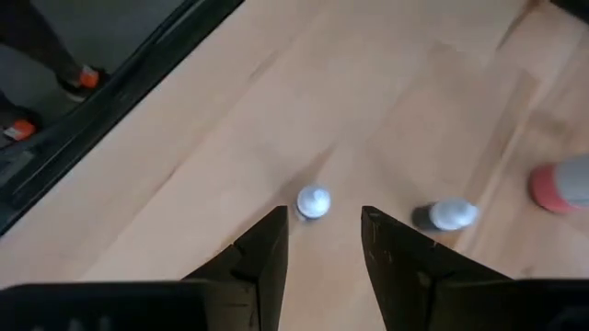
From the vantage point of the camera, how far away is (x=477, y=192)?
209mm

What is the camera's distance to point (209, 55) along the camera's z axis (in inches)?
8.42

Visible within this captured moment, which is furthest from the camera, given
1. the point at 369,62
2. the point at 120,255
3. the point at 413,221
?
the point at 369,62

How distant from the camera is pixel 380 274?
0.086 meters

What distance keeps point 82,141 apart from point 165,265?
0.095 m

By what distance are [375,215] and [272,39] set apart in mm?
176

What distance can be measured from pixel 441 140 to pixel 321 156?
0.090 m

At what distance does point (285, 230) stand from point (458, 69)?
0.714ft

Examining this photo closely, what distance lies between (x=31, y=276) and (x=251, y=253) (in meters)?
0.175

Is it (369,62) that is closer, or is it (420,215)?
(420,215)

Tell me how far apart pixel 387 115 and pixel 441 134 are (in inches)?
1.65

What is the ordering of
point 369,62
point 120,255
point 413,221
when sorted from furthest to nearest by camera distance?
point 369,62, point 413,221, point 120,255

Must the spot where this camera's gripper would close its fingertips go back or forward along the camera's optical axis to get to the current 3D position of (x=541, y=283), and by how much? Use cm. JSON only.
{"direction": "back", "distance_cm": 7.3}

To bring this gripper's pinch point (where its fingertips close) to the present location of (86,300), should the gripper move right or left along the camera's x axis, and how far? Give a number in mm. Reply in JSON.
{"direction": "left", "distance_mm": 36}

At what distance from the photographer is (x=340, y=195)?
0.197 metres

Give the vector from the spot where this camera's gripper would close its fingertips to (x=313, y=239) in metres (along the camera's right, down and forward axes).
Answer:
(-0.002, 0.028, 0.078)

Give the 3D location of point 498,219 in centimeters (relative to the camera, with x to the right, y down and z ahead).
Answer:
(13.8, 3.7, 20.5)

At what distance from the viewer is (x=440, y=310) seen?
0.057m

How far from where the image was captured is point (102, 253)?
17.3 centimetres

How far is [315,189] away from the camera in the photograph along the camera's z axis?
16.2cm

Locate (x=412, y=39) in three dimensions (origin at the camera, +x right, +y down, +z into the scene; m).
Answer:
(0.090, -0.101, 0.237)

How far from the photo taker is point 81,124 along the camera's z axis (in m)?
0.188

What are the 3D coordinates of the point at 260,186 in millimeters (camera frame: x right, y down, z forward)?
(-25, 13, 193)

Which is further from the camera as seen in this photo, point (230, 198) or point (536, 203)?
point (536, 203)

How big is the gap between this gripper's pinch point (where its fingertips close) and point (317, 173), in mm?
91

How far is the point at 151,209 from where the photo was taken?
0.182 meters
